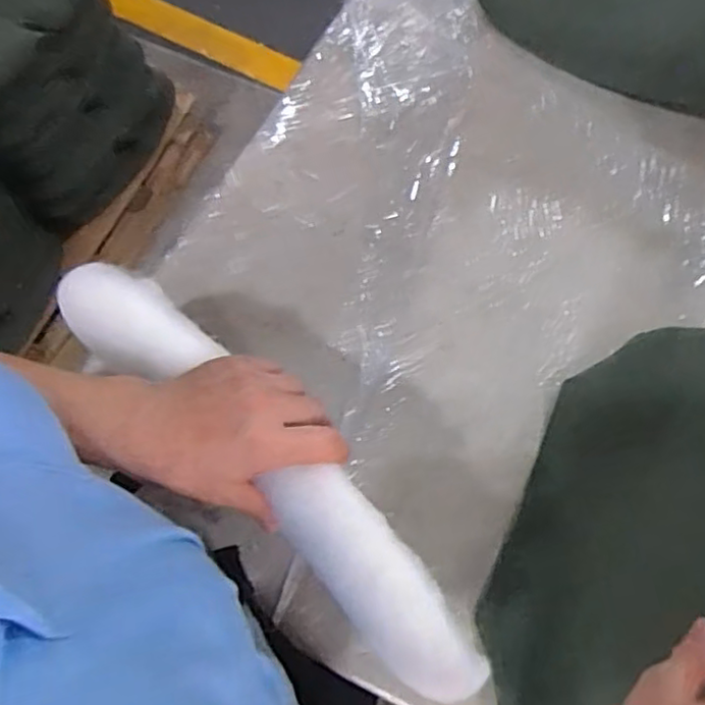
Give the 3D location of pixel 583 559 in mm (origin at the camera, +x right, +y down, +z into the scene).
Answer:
(217, 194, 631)

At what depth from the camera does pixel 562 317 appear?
2.478 ft

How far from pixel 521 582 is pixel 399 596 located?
0.23 meters

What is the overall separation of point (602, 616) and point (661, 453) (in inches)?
6.32

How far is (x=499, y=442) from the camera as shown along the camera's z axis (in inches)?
27.53

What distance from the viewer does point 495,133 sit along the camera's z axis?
2.764ft

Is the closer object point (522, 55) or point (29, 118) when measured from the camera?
point (522, 55)

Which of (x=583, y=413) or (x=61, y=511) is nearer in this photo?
(x=61, y=511)

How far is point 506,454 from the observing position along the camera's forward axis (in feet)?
2.27

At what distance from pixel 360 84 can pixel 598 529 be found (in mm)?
608

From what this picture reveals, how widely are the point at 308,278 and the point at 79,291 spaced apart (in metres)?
0.28

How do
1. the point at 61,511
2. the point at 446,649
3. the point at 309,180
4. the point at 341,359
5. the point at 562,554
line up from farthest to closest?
the point at 309,180
the point at 341,359
the point at 562,554
the point at 446,649
the point at 61,511

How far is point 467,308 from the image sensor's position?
2.494 ft

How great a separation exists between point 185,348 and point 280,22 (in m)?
1.79

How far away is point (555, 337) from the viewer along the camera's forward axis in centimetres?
74.5

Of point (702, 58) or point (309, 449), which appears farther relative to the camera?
point (702, 58)

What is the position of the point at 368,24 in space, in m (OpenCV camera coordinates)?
(0.021, -0.444, 0.889)

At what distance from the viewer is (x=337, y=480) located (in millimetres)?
489

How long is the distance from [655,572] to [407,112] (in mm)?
601

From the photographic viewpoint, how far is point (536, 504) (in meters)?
0.68

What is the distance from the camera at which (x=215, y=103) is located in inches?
72.22

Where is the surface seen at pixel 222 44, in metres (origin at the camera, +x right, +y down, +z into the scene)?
(-0.356, -0.847, 1.826)

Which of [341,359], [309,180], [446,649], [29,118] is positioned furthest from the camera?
[29,118]
